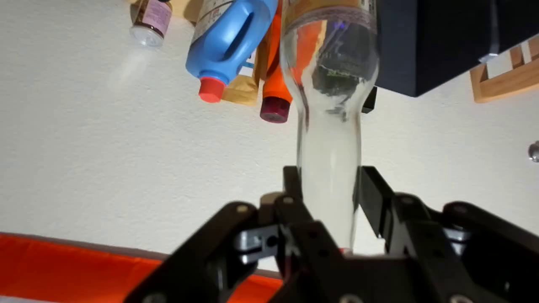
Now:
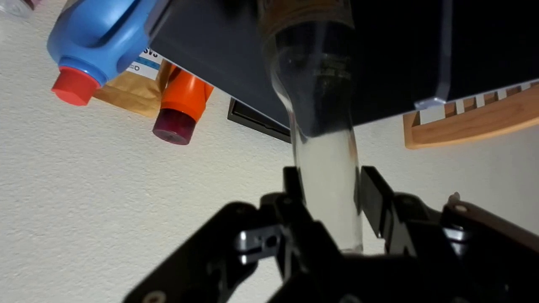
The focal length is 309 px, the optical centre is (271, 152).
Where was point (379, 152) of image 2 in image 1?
[449, 111]
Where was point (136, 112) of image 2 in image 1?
[240, 103]
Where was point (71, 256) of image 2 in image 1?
[213, 212]
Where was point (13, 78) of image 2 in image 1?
[157, 90]
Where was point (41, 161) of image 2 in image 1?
[184, 147]
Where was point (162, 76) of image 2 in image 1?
[256, 73]
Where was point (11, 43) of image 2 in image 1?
[152, 66]
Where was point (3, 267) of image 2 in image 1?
[174, 220]
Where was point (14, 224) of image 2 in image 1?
[176, 192]
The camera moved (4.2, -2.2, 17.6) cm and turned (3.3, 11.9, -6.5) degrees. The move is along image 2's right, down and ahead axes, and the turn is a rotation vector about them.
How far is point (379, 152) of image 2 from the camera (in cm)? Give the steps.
Match in image 1: (449, 111)
Lens distortion: small
Corrected for the turn = (449, 111) rotated by (-3.3, -11.9, 6.5) degrees = (373, 147)
Shift in x = 373 − 379 = -6 px, too small to triangulate
Depth ≈ 97.4 cm
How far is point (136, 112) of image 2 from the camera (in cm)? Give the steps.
Match in image 1: (240, 103)
Lens distortion: small
Corrected for the turn = (240, 103) rotated by (-3.3, -11.9, 6.5) degrees = (179, 112)
Shift in x = 179 − 136 = 43 px
Pixels from centre = 179 − 271 = -92 px
Depth = (focal length × move right − pixels from centre × move ahead) / shift = (309 × 4.2 − (-92) × 17.6) / 43 = (1297.8 − (-1619.2)) / 43 = 2917 / 43 = 67.8 cm
